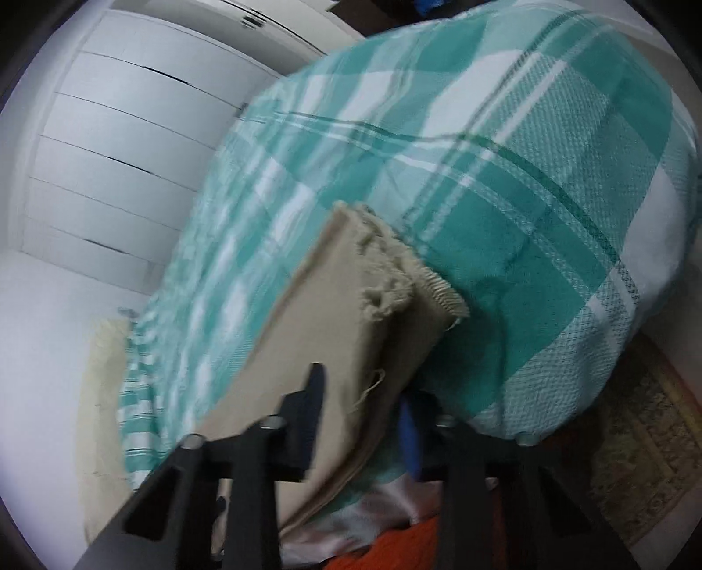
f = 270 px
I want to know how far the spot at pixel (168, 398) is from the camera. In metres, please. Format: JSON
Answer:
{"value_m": 0.731}
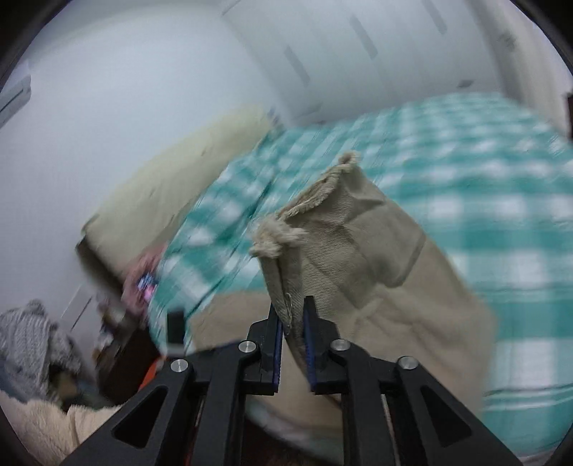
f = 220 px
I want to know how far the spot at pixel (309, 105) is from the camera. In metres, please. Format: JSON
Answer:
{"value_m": 2.090}
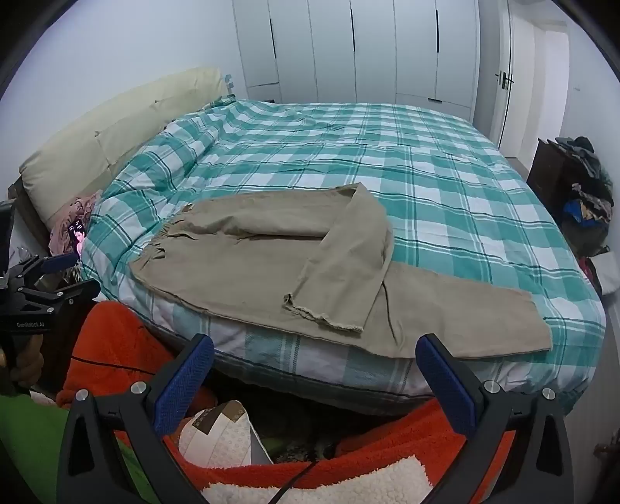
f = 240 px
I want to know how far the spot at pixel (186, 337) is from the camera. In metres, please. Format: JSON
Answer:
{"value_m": 0.416}
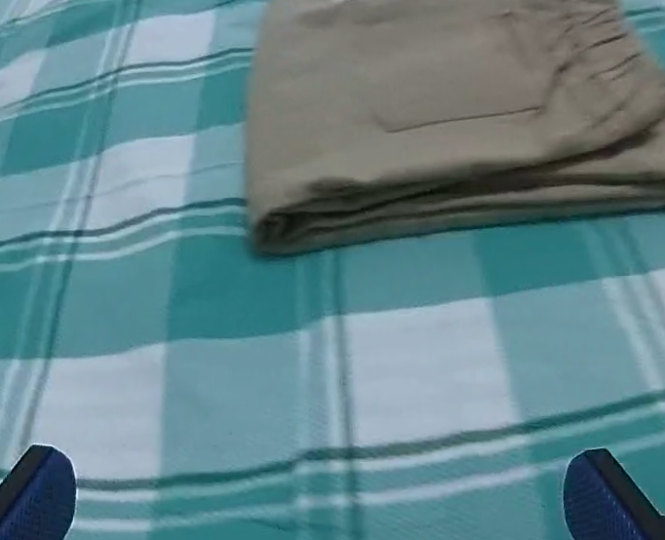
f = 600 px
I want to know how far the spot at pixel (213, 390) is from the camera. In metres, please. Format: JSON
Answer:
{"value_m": 0.299}
